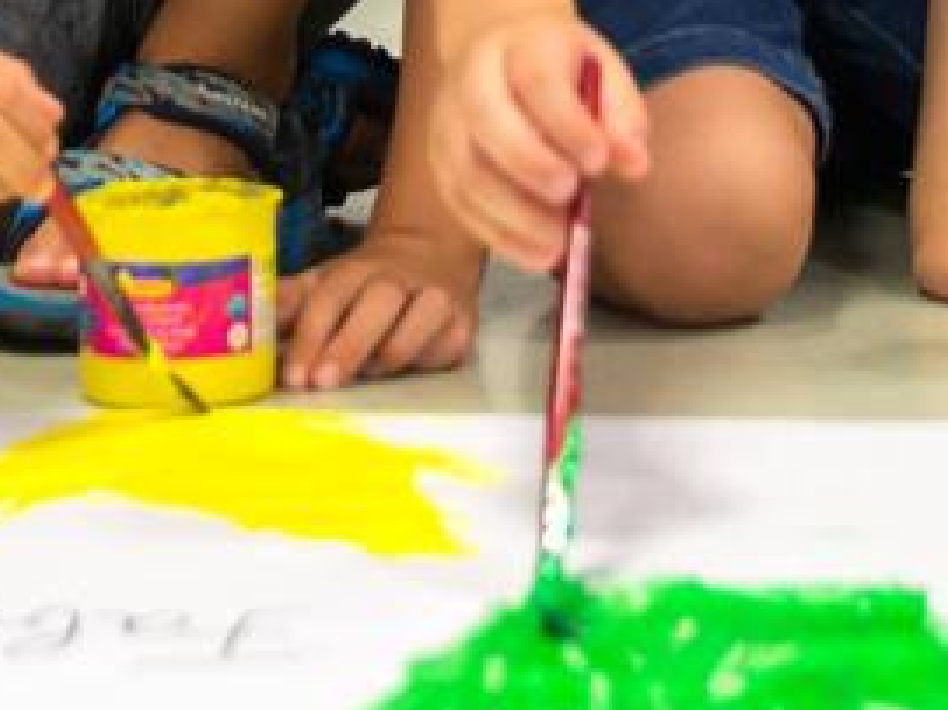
Query: What's the straight distance from the spot at pixel (746, 159) over to the paint container at (183, 288) (metres)? Roughly is fine.
Result: 0.2 m
Query: Distance of the paintbrush at (568, 407) relative to the spot at pixel (487, 473) (metres)? Roughly is fine.
Result: 0.1 m
Query: Please tell me the depth of the paint container at (183, 288) as seen from the camera. (in metres) Roughly is fine.
Result: 1.5 m
Query: How far away does the spot at pixel (638, 264) sit from the point where this was shot (metres)? Roughly is fine.
Result: 1.6 m
